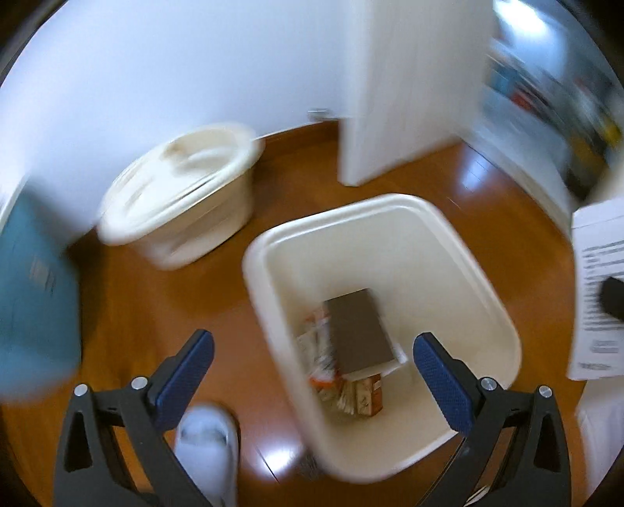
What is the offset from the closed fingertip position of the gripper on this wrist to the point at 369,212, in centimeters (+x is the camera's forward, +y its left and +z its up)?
(13.2, -6.6, 9.3)

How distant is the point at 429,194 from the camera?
0.643m

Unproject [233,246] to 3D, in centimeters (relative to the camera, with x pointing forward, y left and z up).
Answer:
(54.3, 18.1, 4.1)

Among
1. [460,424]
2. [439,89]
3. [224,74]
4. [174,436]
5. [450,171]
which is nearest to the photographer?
[460,424]

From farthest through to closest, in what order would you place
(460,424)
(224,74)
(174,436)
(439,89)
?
(439,89) > (224,74) > (174,436) > (460,424)

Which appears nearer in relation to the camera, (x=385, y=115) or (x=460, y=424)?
(x=460, y=424)

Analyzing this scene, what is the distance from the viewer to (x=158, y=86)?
374 mm

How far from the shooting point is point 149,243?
393 mm

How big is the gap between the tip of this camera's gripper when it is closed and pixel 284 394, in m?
0.309

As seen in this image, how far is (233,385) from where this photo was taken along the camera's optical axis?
378 millimetres

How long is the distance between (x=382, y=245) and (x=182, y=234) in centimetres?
36.9

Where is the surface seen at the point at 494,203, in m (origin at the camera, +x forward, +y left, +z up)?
(0.641, -0.637, 0.210)

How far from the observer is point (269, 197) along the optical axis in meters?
0.630

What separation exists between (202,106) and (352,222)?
543 millimetres

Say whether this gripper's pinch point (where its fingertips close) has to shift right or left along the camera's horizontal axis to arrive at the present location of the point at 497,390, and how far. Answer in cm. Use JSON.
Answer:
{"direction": "right", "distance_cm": 6.6}

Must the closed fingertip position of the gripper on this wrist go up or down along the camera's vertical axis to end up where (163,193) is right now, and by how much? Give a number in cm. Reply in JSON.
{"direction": "up", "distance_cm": 16.6}

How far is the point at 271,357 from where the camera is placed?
40.8 cm

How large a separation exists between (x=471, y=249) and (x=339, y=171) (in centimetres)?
44.2

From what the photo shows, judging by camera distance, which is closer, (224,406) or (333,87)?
(224,406)

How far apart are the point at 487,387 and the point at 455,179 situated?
840 millimetres

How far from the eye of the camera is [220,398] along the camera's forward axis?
36.3 cm

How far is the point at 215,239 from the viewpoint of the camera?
52.0 centimetres

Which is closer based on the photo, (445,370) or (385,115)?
(445,370)

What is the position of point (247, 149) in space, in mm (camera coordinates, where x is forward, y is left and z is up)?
(439, 128, 232)

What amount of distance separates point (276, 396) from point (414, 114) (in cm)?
79.7

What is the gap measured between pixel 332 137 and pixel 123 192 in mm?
685

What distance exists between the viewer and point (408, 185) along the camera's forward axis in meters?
0.662
